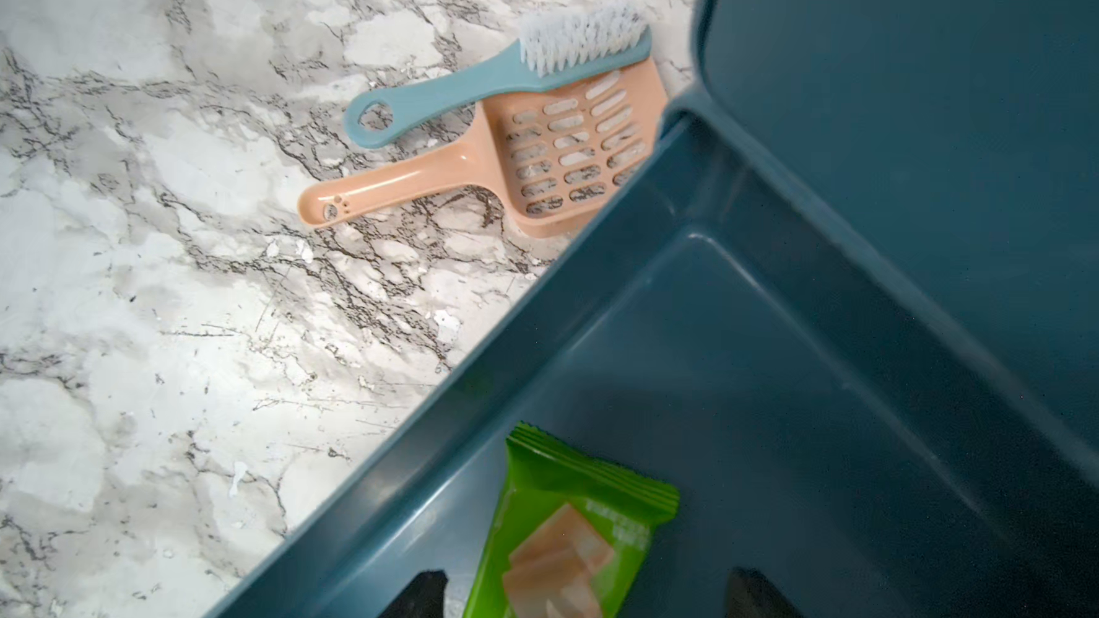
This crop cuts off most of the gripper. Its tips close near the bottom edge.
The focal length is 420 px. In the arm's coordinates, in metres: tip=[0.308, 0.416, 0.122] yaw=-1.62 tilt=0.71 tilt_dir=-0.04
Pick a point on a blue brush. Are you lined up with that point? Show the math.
Blue brush: pixel (571, 46)
Spot straight below the gripper: (579, 588)
Offset right in the picture ~ -0.007 m
Offset up in the picture ~ 0.219 m
Picture right, in the arm's axes = (cos(yaw), sin(yaw)) = (cos(-1.62), sin(-1.62)) = (-0.049, -0.999)
Picture up, in the arm's axes = (-sin(yaw), cos(yaw)) = (0.999, -0.049)
Move = offset right * picture right + offset up * picture up = -0.007 * (-0.049, -0.999) + 0.219 * (0.999, -0.049) = (0.219, -0.004) m
New position = tip + move = (0.308, 0.416) + (0.219, -0.004) = (0.527, 0.412) m
Length of the move = sqrt(0.219**2 + (-0.004)**2) = 0.219 m
Lined up (within 0.02 m)? 0.219 >= 0.02, so no
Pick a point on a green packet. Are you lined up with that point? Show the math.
Green packet: pixel (579, 511)
Spot straight below the gripper: (579, 588)
Offset right in the picture ~ 0.000 m
Offset up in the picture ~ 0.017 m
Picture right, in the arm's axes = (cos(yaw), sin(yaw)) = (cos(-1.62), sin(-1.62)) = (-0.049, -0.999)
Picture up, in the arm's axes = (-sin(yaw), cos(yaw)) = (0.999, -0.049)
Move = offset right * picture right + offset up * picture up = 0.000 * (-0.049, -0.999) + 0.017 * (0.999, -0.049) = (0.017, -0.001) m
New position = tip + move = (0.308, 0.416) + (0.017, -0.001) = (0.325, 0.415) m
Length of the move = sqrt(0.017**2 + (-0.001)**2) = 0.017 m
Lined up (within 0.02 m)? 0.017 < 0.02, so yes
